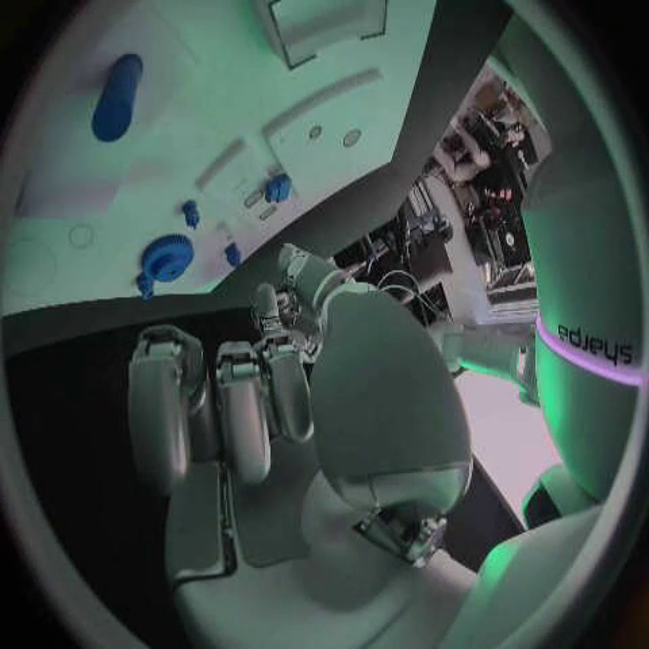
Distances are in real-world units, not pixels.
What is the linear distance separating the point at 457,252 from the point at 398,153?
8.145 feet

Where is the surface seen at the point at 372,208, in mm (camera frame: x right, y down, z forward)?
(131, -231, 407)

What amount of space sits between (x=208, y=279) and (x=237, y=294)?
0.173 m

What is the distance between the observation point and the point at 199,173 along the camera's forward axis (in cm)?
11.1

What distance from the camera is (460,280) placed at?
1998 millimetres

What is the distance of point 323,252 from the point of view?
53.5cm

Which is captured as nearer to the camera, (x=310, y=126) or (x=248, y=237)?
(x=310, y=126)

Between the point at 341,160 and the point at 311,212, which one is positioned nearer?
the point at 341,160

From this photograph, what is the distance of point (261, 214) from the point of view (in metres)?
0.210

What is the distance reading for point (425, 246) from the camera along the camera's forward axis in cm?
120.2

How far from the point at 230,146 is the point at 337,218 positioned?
29.0cm

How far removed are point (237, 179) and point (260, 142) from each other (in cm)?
3.5

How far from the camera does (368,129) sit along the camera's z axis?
15.0 centimetres

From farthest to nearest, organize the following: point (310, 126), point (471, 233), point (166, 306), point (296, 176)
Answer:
point (471, 233)
point (166, 306)
point (296, 176)
point (310, 126)

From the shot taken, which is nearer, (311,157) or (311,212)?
(311,157)

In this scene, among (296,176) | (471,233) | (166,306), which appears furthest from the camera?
(471,233)

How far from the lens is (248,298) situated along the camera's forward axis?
0.532m

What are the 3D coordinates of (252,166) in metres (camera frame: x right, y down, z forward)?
(-0.062, -0.116, 0.137)

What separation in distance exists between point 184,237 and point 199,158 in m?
0.081

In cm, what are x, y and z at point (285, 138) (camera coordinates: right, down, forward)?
(-2.9, -12.7, 12.2)

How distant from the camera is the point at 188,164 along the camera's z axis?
97 millimetres

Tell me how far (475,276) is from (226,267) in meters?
2.858

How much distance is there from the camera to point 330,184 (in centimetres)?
22.7
